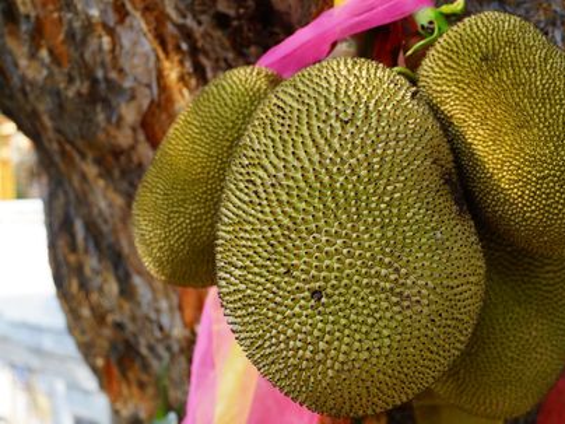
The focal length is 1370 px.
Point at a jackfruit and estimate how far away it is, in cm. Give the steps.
Pixel: (348, 242)
Edge pixels: (332, 60), (362, 413)
Size in pixels = sqrt((362 - 332)^2 + (413 - 60)^2) = 354 px
Actual size: about 38.0 cm
Depth = focal length * actual size / size in pixels = 1370 * 38.0 / 354 = 147.1 cm
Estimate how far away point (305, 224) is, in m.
1.461
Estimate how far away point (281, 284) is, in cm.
143.8
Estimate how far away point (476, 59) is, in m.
1.625
